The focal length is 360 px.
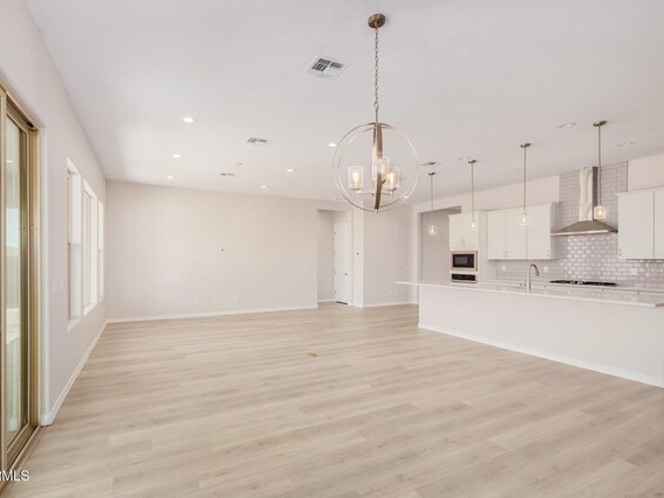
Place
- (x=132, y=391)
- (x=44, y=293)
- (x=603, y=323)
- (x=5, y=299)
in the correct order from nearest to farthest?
1. (x=5, y=299)
2. (x=44, y=293)
3. (x=132, y=391)
4. (x=603, y=323)

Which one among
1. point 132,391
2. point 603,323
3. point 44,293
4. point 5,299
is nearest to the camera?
point 5,299

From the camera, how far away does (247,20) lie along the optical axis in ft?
7.82

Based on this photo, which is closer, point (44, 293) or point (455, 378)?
point (44, 293)

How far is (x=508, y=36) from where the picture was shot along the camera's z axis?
2606 millimetres

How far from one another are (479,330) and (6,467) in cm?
573

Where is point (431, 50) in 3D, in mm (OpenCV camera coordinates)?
(754, -1515, 2770)

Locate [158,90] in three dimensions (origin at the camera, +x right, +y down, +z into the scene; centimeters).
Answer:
(-165, -150, 334)

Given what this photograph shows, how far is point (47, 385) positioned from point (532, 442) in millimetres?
3730

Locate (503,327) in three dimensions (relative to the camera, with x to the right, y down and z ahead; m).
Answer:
(2.57, 1.18, 5.50)

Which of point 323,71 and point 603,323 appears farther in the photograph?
point 603,323

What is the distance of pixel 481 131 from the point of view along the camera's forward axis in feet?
15.0

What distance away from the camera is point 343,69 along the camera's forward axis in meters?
3.01

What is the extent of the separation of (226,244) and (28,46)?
250 inches

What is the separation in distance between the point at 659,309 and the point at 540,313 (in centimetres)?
128

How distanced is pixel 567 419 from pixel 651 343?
1.81 meters

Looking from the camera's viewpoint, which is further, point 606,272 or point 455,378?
point 606,272

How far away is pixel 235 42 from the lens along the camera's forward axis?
8.59 ft

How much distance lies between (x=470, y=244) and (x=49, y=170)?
7.68 metres

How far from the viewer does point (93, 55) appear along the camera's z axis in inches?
108

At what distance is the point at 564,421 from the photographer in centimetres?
300

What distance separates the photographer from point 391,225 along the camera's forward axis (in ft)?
34.2

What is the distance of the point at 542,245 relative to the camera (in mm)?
6969
